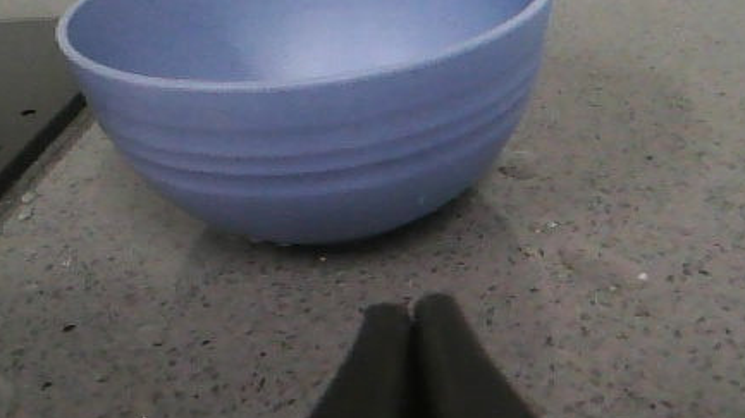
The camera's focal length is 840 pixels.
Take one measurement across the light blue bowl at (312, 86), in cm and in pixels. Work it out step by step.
True size: about 12.2 cm
Opposite edges: (86, 97), (534, 76)
Apparent size = sqrt((534 - 86)^2 + (97 - 76)^2) = 448 px
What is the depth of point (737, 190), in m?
0.276
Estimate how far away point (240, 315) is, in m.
0.237
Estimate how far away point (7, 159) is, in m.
0.323
